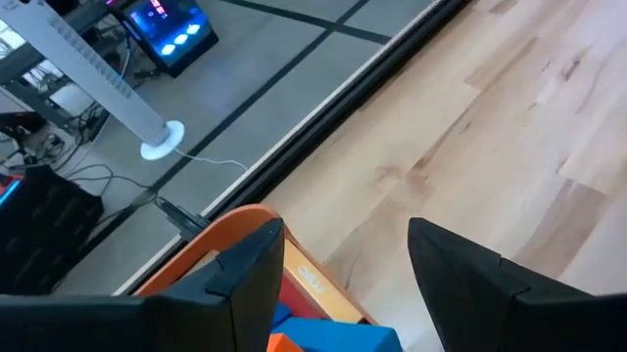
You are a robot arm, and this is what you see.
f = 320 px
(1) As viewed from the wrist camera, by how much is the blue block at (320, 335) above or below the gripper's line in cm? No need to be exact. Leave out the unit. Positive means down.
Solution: 8
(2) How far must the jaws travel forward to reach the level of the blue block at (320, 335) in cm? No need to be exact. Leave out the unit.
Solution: 3
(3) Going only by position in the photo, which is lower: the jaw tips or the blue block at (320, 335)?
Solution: the blue block at (320, 335)
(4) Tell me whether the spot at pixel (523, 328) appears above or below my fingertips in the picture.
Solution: below
